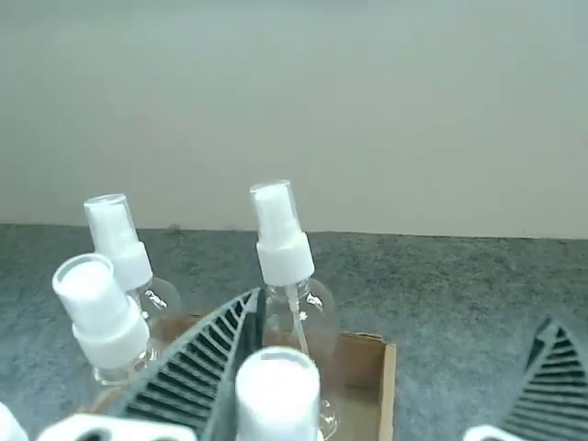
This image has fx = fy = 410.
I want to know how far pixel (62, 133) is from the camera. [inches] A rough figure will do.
16 in
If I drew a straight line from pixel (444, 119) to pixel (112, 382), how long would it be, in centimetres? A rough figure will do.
29 cm
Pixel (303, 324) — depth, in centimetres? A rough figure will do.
19 cm
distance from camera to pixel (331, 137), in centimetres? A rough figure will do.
36 cm
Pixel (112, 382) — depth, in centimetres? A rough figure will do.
16 cm
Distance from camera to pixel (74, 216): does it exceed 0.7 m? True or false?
false
